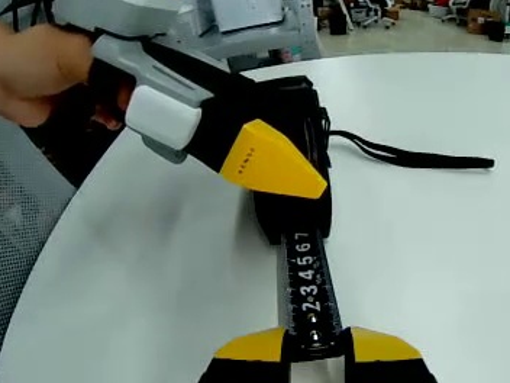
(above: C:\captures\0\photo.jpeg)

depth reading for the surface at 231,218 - 21.9 cm
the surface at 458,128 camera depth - 24.0 cm
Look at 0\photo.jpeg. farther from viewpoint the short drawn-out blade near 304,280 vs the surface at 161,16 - the surface at 161,16
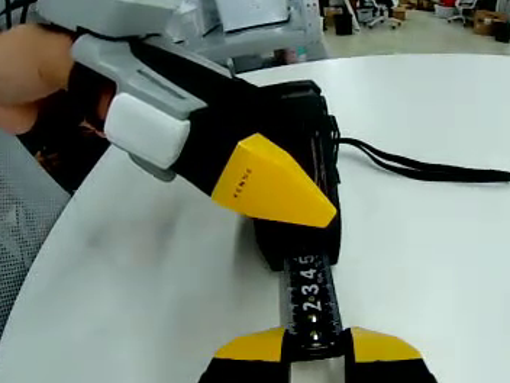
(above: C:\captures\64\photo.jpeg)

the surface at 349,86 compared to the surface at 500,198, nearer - the surface at 500,198
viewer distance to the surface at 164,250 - 20.4 cm
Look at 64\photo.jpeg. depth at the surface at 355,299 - 14.2 cm
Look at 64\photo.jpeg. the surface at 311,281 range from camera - 13.2 cm
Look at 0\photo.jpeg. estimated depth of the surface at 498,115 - 24.3 cm
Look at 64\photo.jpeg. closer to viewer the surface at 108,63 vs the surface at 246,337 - the surface at 246,337
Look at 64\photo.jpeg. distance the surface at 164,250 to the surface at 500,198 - 23.5 cm
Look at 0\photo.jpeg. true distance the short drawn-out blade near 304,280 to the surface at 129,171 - 24.6 cm
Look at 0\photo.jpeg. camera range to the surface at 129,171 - 31.2 cm
